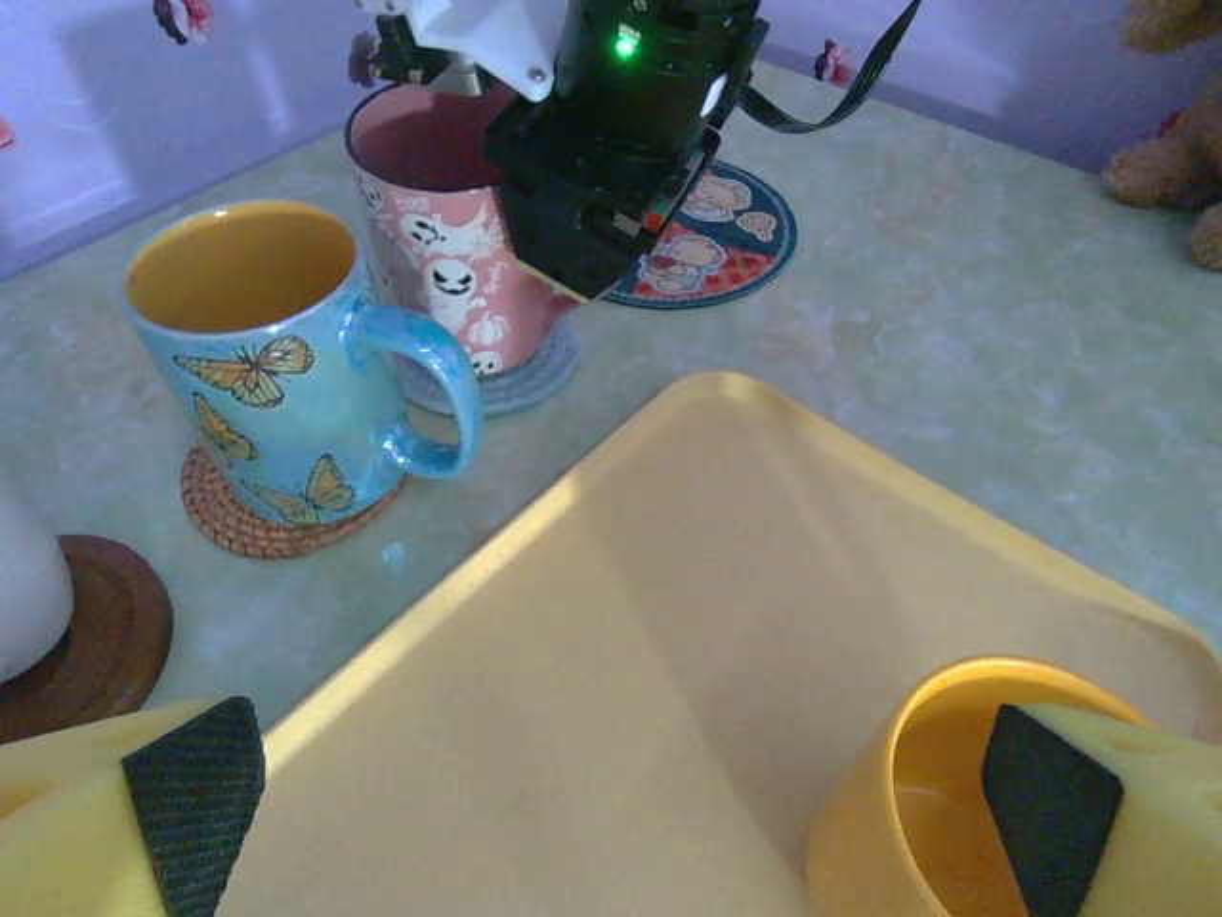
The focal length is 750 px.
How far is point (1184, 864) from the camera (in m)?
0.063
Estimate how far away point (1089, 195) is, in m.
0.538
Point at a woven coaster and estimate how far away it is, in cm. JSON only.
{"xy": [266, 541], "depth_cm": 33.3}
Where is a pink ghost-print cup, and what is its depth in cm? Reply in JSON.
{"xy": [449, 249], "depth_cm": 30.9}
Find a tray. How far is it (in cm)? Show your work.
Location: (631, 631)
Endpoints: (373, 644), (1203, 644)
Apparent size = 1203 - 373 = 830 px
Real size ≈ 33.4 cm
Distance = focal length × real size / apparent size = 750 × 33.4 / 830 = 30.2 cm
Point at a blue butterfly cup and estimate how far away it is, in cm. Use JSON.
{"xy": [268, 354], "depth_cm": 25.6}
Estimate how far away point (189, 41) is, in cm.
49.8
